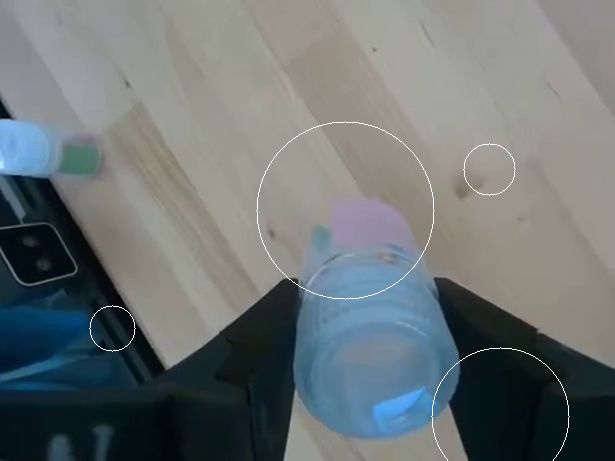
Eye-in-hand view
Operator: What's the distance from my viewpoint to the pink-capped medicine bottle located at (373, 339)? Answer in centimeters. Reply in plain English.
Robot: From the viewpoint of this photo, the pink-capped medicine bottle located at (373, 339) is 7.6 centimeters away.
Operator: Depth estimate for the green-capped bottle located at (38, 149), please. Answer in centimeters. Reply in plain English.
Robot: From the lens, the green-capped bottle located at (38, 149) is about 25.7 centimeters away.
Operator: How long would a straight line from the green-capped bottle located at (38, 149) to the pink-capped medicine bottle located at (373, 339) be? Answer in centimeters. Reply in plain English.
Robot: The 3D distance between the green-capped bottle located at (38, 149) and the pink-capped medicine bottle located at (373, 339) comes to 26.0 centimeters.
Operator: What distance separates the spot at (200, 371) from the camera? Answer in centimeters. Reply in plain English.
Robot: In camera coordinates, the spot at (200, 371) has a depth of 6.1 centimeters.
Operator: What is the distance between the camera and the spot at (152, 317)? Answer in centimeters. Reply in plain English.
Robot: The spot at (152, 317) has a depth from the camera of 31.2 centimeters.
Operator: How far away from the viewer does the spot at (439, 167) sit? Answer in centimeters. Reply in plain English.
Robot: Seen from the camera, the spot at (439, 167) lies at a depth of 25.0 centimeters.
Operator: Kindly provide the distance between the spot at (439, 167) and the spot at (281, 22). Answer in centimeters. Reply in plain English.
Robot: The spot at (439, 167) and the spot at (281, 22) sit about 13.7 centimeters from each other.
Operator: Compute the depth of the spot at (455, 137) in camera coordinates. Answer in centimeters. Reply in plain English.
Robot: The photo places the spot at (455, 137) at a depth of 24.6 centimeters.
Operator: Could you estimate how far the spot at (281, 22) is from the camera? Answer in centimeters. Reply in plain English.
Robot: Relative to the camera, the spot at (281, 22) sits at a depth of 26.7 centimeters.
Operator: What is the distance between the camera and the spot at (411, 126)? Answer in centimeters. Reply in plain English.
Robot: The camera depth at the spot at (411, 126) is 25.2 centimeters.
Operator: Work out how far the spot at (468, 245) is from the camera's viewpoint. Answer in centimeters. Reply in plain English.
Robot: The estimated depth of the spot at (468, 245) from the camera is 24.9 centimeters.
